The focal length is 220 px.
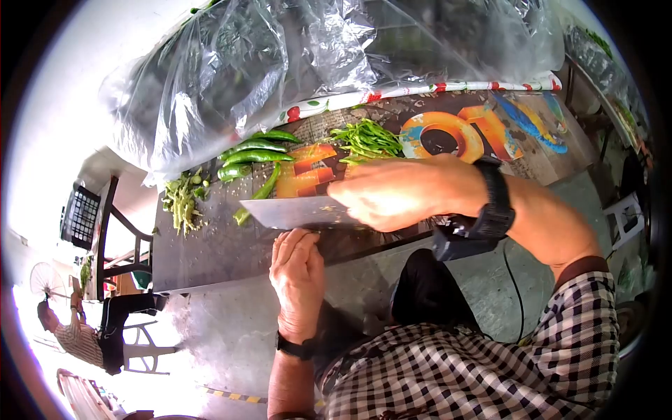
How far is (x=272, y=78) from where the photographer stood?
0.848 feet

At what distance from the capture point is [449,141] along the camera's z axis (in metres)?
0.31

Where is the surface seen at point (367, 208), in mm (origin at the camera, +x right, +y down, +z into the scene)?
(28, -7, 186)

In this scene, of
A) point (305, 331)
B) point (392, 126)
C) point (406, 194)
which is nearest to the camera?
point (406, 194)

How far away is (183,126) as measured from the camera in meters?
0.27

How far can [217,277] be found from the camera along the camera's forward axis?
326mm

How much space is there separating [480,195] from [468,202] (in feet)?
0.04

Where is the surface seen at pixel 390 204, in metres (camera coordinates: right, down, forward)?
(0.044, -0.009, 0.168)

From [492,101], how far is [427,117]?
0.605 ft

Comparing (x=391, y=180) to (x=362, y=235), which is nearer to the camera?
(x=391, y=180)

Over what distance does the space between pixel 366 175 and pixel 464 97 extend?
0.35 m

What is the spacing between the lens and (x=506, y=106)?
12.13 inches

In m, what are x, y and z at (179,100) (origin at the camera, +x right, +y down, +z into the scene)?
(-0.242, -0.182, 0.232)

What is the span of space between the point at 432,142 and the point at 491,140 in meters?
0.12

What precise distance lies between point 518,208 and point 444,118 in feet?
0.91

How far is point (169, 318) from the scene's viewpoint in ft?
3.75

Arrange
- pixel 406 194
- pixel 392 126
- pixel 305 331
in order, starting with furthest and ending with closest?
1. pixel 392 126
2. pixel 305 331
3. pixel 406 194

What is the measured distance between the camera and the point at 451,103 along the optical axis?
0.34m

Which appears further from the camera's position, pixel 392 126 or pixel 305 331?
pixel 392 126

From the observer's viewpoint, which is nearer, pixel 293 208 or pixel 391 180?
pixel 391 180

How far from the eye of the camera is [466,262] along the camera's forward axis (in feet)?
2.81

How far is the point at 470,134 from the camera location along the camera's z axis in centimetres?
30.7

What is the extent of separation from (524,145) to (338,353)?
59.5cm
